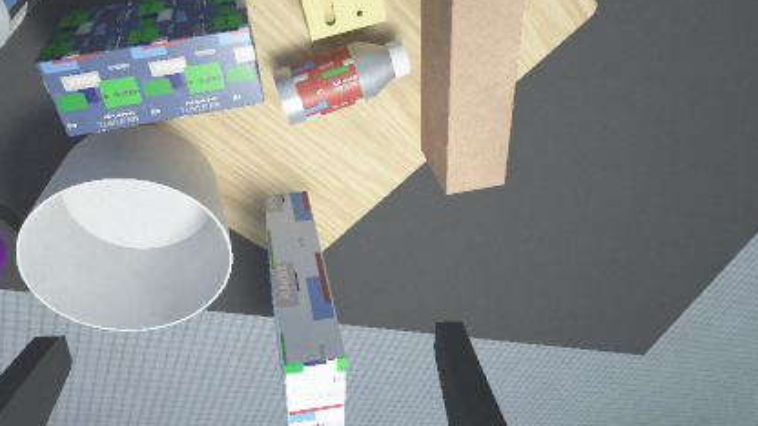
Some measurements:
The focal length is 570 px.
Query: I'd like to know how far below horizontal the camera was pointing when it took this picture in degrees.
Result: 49
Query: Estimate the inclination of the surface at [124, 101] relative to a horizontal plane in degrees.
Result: 0
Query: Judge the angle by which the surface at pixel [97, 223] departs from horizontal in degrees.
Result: 1
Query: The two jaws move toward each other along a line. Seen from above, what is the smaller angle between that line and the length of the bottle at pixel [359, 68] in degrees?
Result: 14
